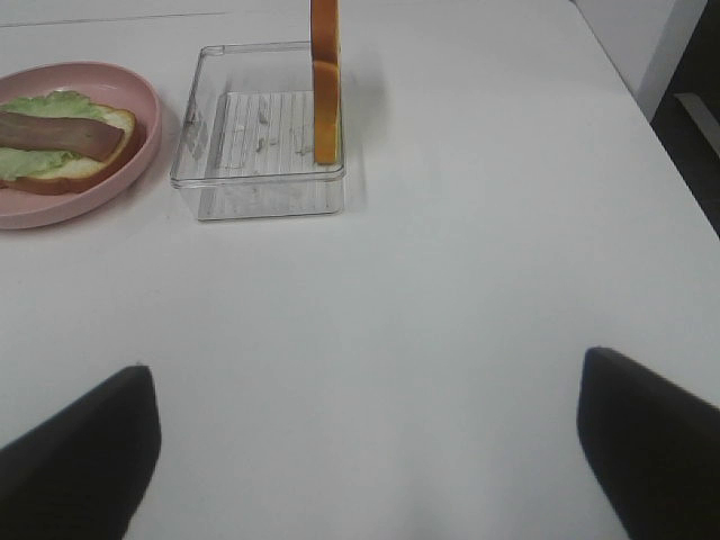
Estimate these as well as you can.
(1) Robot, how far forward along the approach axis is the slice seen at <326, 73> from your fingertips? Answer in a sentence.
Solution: Depth-wise, along the approach, the slice seen at <326, 73> lies in front of the fingers by 34.3 centimetres.
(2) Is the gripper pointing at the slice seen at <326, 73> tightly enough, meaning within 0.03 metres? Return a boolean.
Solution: False
